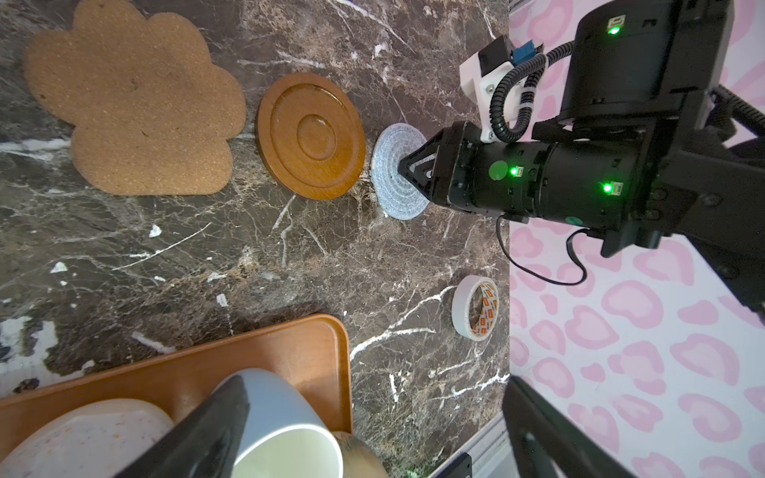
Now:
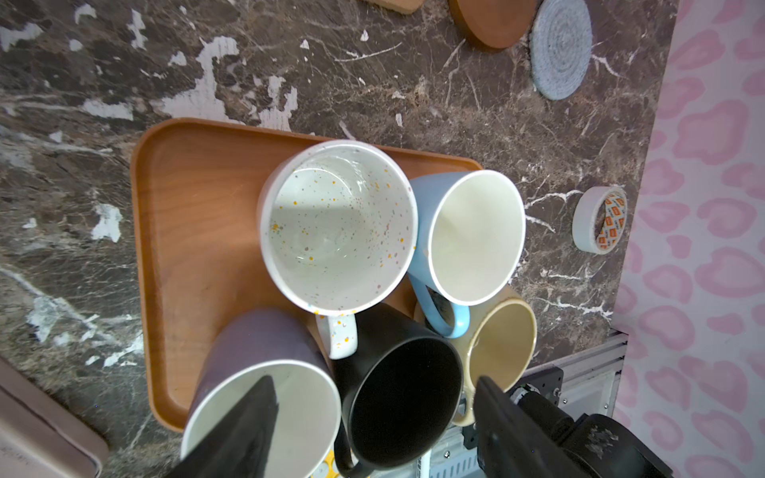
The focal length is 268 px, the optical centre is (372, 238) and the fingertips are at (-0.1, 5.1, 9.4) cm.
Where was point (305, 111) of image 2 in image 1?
[72, 342]
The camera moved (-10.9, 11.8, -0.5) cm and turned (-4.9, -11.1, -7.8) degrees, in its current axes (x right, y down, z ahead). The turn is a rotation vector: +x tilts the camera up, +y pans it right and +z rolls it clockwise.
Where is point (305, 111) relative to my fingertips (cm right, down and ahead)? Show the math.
In image 1: (72, 342)
Lens distortion: small, but non-square pixels can throw off triangulation
Depth: about 21.8 cm
Right of the camera: about -5.5 cm
Down from the camera: about -9.6 cm
From the fingertips = (right, down, depth) - fingertips = (-5.5, -9.6, 21.8) - (-0.1, 5.1, 9.4) = (-5.4, -14.7, 12.4) cm
Between the fingers? no
